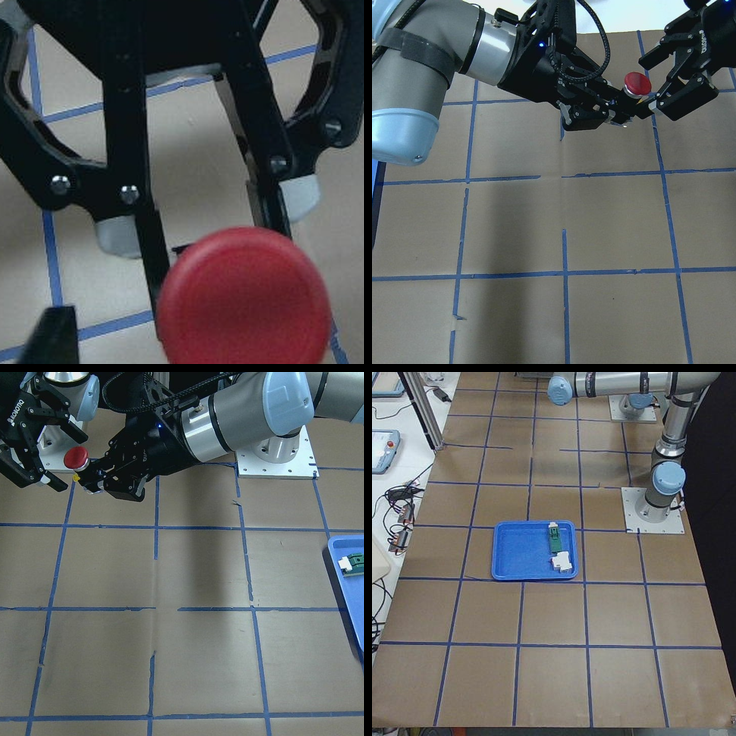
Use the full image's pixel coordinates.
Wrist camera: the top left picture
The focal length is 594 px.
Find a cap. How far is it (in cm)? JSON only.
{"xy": [241, 310], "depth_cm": 13.1}
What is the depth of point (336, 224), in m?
0.571
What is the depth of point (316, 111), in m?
0.175
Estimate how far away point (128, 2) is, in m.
0.161
